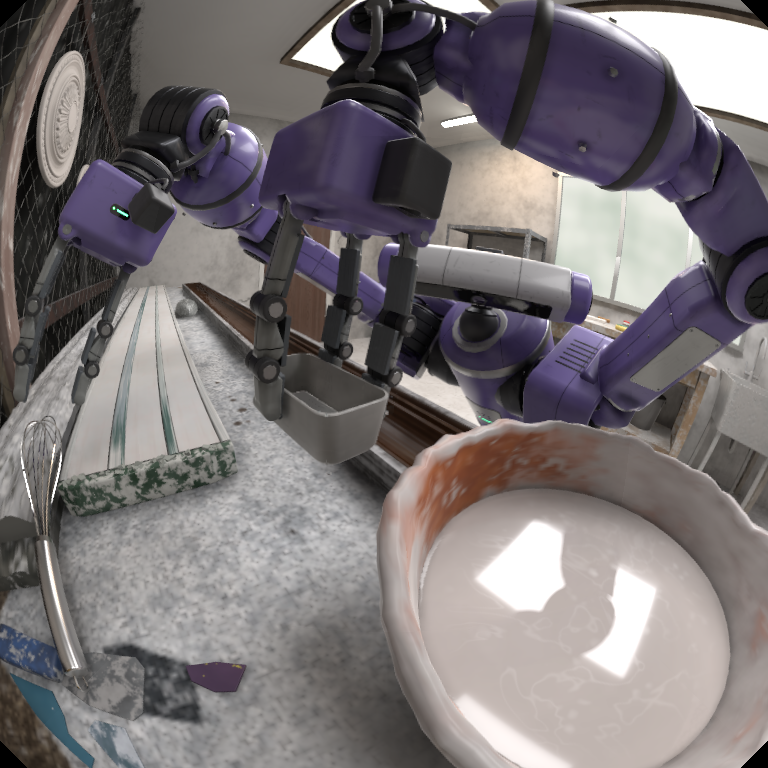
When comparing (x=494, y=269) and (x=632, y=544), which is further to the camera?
(x=494, y=269)

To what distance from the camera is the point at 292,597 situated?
0.192 meters

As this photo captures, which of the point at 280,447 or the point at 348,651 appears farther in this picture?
the point at 280,447

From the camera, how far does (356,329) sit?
4069 mm

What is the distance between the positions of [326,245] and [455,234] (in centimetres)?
147.1

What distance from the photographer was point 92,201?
12.6cm

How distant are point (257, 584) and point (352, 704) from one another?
116mm

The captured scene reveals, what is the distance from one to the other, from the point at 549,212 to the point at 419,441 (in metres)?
2.935

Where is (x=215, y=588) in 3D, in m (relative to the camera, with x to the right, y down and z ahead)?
(-0.129, 0.157, 0.183)

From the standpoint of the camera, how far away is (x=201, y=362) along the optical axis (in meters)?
0.614

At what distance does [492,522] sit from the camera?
0.198 metres

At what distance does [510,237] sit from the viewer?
2.707m

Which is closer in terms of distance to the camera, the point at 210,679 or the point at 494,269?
the point at 210,679

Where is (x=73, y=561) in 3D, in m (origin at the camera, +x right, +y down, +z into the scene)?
(-0.274, 0.157, 0.148)

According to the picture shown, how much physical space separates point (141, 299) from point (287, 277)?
1652 millimetres

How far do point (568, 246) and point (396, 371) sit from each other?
2.895 metres

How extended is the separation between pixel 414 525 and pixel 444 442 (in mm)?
62

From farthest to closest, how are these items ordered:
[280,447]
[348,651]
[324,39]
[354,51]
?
[324,39] > [280,447] > [348,651] > [354,51]

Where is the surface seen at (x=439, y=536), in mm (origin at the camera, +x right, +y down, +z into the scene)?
(36, 98, 185)

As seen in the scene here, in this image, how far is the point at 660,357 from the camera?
0.813 ft

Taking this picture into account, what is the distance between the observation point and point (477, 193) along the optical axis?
2854 mm

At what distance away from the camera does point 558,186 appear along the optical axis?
2.148 metres

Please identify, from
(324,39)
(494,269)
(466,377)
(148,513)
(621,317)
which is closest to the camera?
(148,513)
